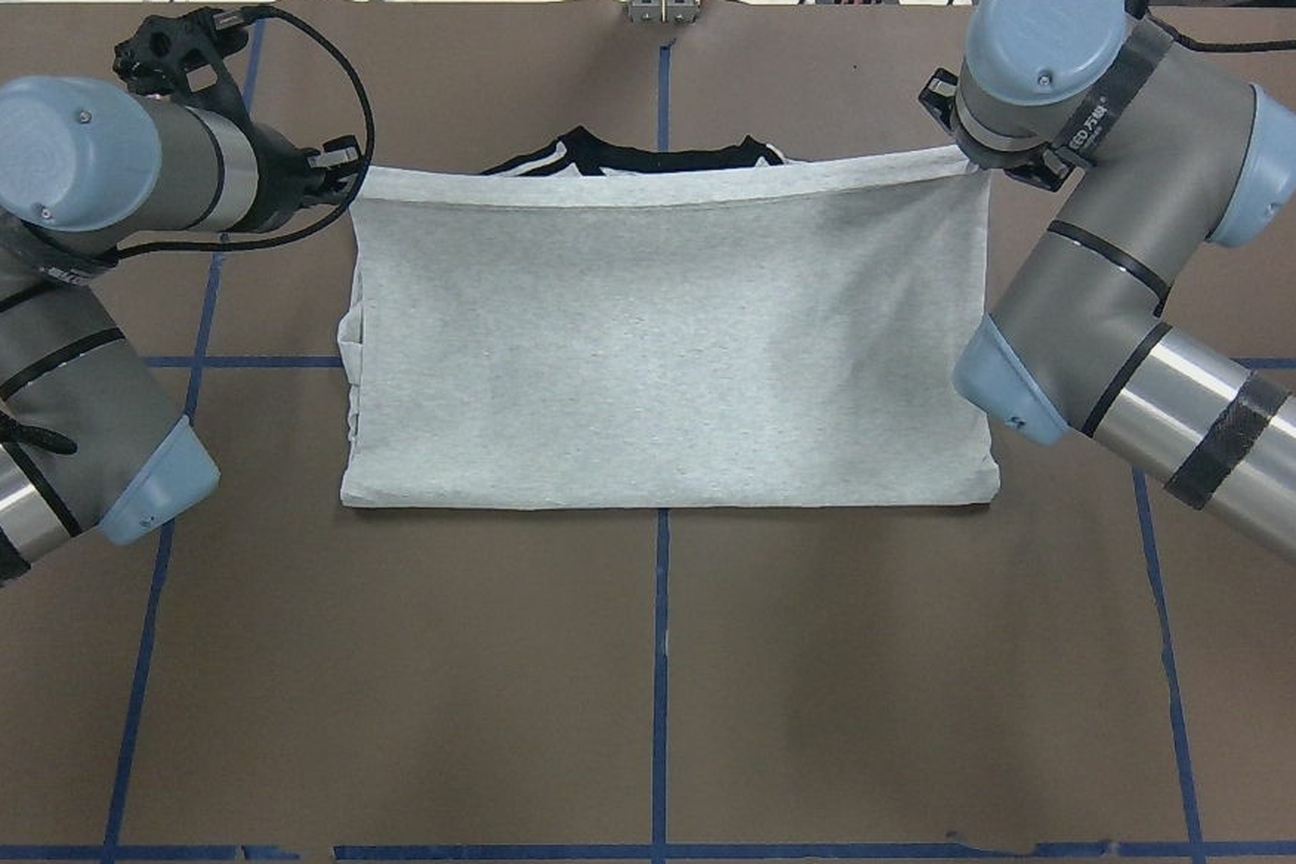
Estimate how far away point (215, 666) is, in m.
0.798
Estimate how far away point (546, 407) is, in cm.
87.1
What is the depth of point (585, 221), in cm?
89.7
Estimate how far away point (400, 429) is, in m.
0.864
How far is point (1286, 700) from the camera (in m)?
0.799
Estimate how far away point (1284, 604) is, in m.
0.826
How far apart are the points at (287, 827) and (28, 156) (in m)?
0.483
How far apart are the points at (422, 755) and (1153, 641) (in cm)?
57.7
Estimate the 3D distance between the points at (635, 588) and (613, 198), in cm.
32.3
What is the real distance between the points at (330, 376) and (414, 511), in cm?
14.8
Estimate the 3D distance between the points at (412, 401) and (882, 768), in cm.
48.0
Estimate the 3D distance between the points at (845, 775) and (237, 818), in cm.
45.2
